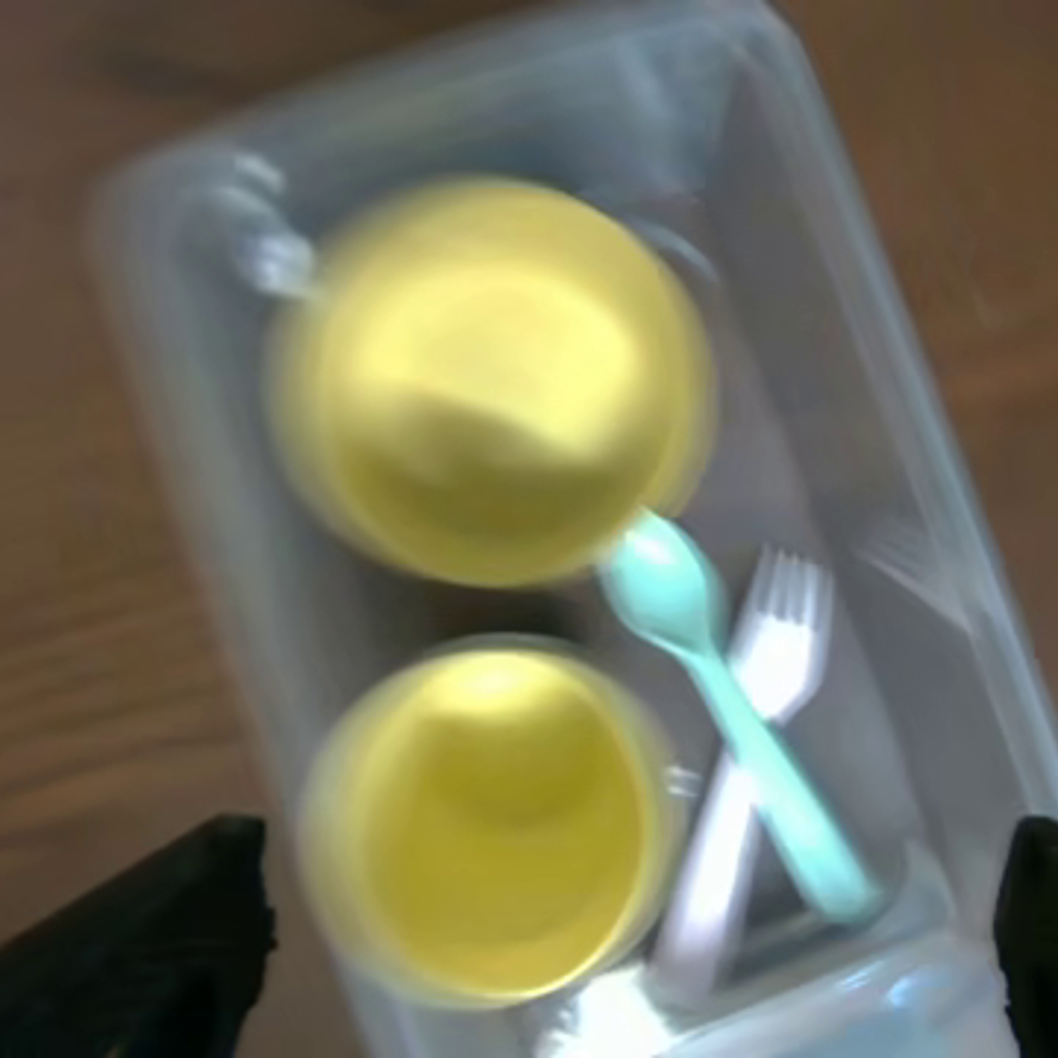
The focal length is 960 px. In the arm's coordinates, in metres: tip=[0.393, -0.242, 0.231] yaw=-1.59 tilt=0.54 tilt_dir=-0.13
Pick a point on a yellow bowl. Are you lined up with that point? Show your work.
Yellow bowl: at (489, 357)
Going straight down, the gripper lands at: (576, 722)
Error right in the picture ≈ -0.027 m
Error up in the picture ≈ 0.108 m
Picture right, in the arm's axes = (cos(yaw), sin(yaw)) = (cos(-1.59), sin(-1.59)) = (-0.019, -1.000)
Picture up, in the arm's axes = (-sin(yaw), cos(yaw)) = (1.000, -0.019)
Move = error right * picture right + error up * picture up = -0.027 * (-0.019, -1.000) + 0.108 * (1.000, -0.019) = (0.109, 0.025) m
Goal = tip + move = (0.393, -0.242) + (0.109, 0.025) = (0.502, -0.217) m
Distance to move = sqrt(0.109^2 + 0.025^2) = 0.112 m
Lined up (within 0.02 m)? 0.112 >= 0.02, so no
